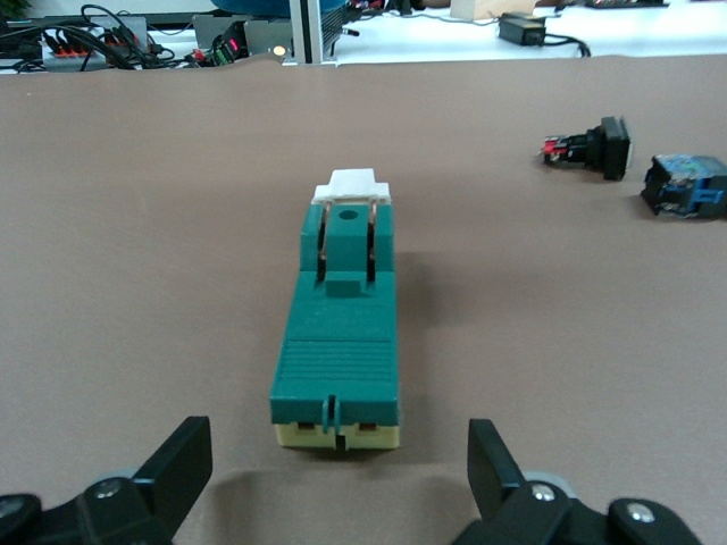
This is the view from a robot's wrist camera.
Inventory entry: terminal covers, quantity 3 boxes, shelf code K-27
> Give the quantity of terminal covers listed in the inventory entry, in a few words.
3 boxes
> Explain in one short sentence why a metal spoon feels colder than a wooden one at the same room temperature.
Metal conducts heat away from your hand faster than wood does.
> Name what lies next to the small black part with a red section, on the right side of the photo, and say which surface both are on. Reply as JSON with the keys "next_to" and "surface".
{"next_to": "black and blue block-shaped part", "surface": "brown tabletop"}
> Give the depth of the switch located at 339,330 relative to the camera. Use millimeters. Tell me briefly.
From the lens, the switch located at 339,330 is about 168 millimetres away.
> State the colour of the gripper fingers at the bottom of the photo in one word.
Black
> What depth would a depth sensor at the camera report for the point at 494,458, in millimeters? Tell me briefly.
From where the picture was taken, the point at 494,458 is about 123 millimetres away.
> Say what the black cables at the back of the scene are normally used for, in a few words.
Carrying electrical power or signals
